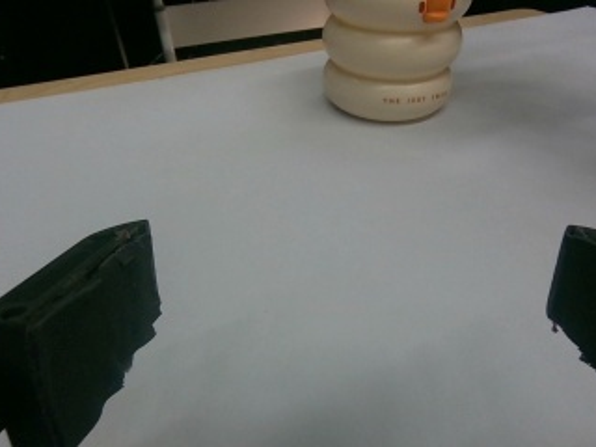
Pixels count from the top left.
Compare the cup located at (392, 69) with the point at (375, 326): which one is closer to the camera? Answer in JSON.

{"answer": "point at (375, 326)"}

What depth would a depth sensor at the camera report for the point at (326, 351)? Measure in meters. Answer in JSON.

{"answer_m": 0.163}

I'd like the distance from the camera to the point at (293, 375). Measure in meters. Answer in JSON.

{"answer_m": 0.156}

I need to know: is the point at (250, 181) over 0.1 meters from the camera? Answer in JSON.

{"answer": true}

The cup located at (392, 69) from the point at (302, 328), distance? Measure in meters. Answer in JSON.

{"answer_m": 0.190}

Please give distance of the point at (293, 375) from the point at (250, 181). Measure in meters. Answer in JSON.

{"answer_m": 0.132}

